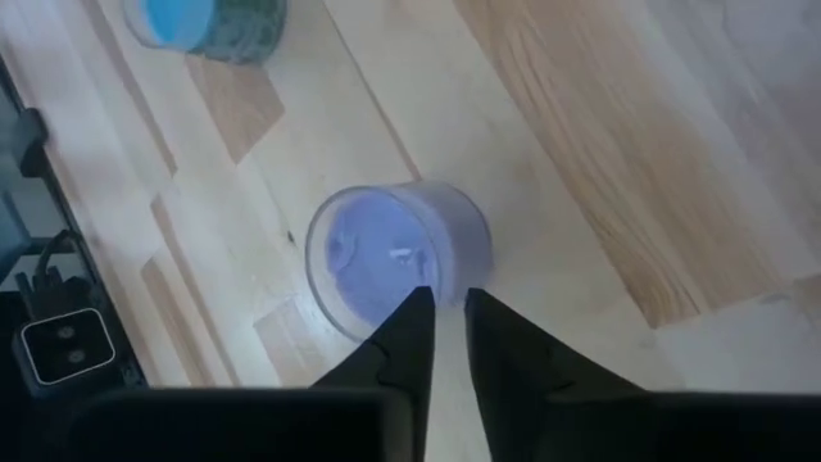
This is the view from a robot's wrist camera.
Aligning the claw with the lavender candle jar at (398, 236) in the end effector's frame takes 0.014 m left and 0.013 m up.
The lavender candle jar at (398, 236) lies ahead of the gripper tips, along the gripper axis, by 0.015 m.
